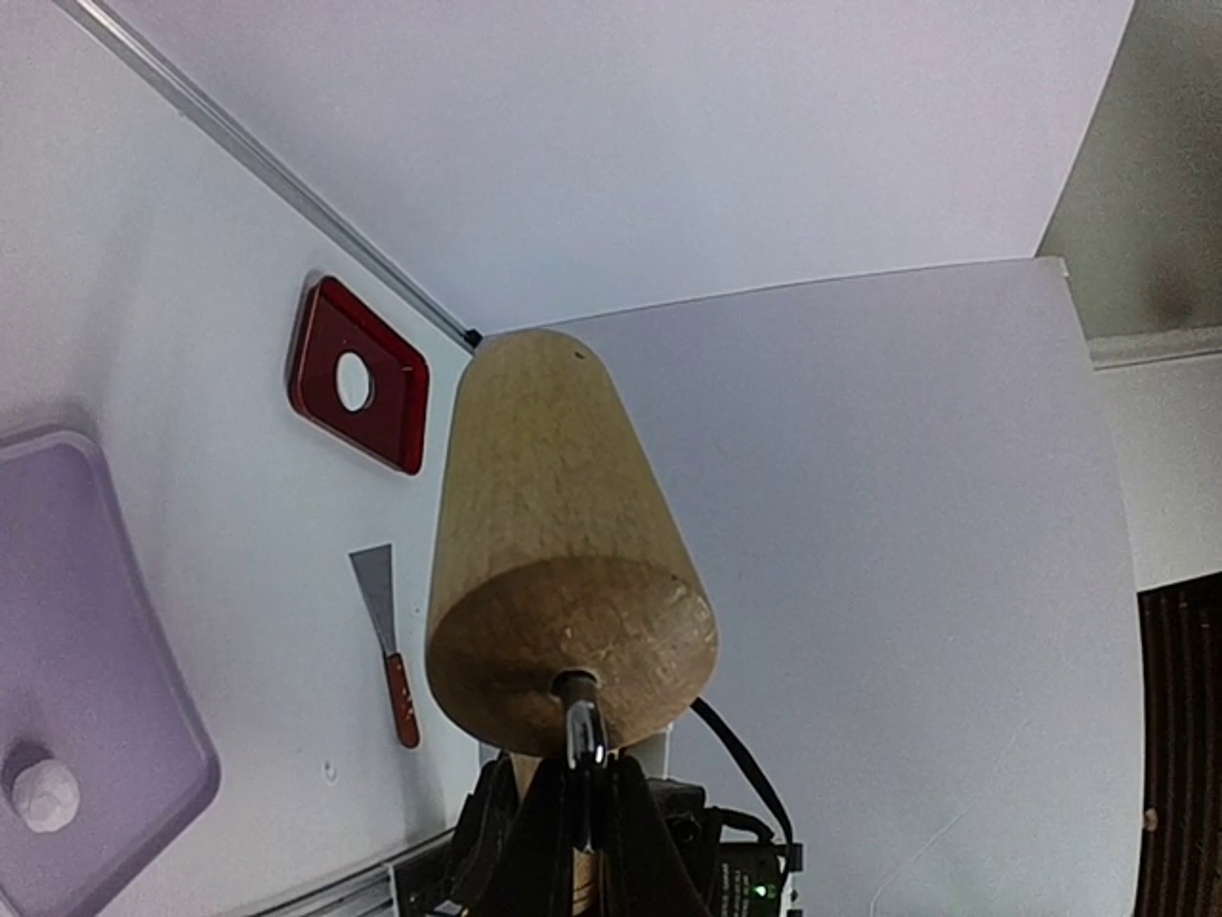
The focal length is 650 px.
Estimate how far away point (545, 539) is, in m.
0.090
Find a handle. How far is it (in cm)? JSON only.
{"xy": [396, 677], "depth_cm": 69.2}
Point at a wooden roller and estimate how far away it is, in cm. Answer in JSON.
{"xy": [562, 568], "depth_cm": 8.7}
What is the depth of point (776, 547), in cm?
86.0
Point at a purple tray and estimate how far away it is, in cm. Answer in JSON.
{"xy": [90, 682], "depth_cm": 33.7}
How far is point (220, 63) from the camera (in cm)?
47.8
